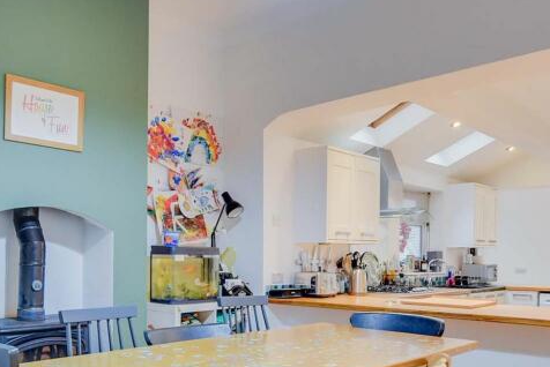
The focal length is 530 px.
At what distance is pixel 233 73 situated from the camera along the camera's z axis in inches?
179

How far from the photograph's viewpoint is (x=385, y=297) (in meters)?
4.86

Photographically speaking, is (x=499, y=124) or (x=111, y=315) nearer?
(x=111, y=315)

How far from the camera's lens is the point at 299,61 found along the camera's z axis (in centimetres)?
412

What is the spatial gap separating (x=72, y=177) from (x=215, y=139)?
1642 mm

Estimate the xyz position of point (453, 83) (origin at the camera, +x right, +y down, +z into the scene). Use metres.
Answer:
(1.03, -0.58, 3.63)

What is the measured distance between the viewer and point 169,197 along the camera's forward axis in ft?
13.1

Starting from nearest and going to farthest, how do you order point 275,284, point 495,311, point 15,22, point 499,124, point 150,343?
point 150,343, point 15,22, point 495,311, point 275,284, point 499,124

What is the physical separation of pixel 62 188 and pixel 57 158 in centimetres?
18

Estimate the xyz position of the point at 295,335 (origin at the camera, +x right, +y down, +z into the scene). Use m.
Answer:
(0.09, 0.75, 2.56)

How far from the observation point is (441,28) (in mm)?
3514

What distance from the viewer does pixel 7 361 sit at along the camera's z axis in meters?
1.08

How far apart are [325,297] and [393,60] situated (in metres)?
1.90

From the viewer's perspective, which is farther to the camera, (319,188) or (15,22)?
(319,188)

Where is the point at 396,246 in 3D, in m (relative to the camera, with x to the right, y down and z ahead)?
(1.37, 0.79, 6.65)

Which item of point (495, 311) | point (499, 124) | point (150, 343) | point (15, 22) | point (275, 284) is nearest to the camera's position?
point (150, 343)

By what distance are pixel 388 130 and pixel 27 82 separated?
378 cm

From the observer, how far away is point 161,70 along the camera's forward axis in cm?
409

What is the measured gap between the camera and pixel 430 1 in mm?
3576

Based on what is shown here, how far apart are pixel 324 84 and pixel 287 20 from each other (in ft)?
2.06

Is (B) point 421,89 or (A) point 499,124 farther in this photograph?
(A) point 499,124

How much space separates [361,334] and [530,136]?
4084 mm

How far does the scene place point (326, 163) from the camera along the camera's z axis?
4.53 meters
